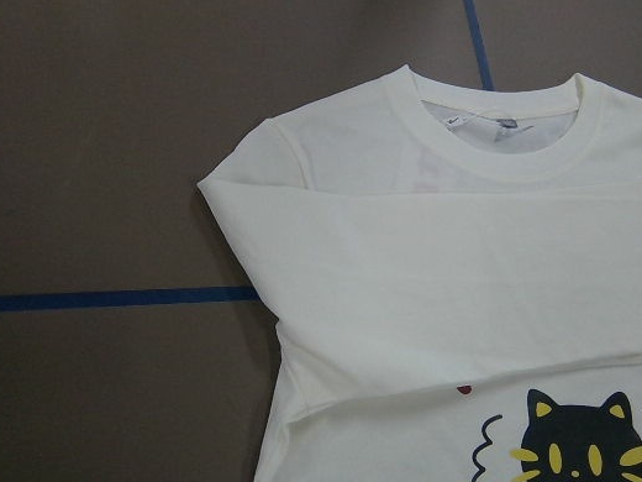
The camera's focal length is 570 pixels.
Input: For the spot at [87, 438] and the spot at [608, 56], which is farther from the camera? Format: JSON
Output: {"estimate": "spot at [608, 56]"}
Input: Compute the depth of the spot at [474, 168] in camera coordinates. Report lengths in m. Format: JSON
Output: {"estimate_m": 0.463}
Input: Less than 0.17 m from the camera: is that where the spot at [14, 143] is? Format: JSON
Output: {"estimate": false}
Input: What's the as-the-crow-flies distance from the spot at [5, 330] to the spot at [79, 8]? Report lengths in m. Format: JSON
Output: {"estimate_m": 0.249}
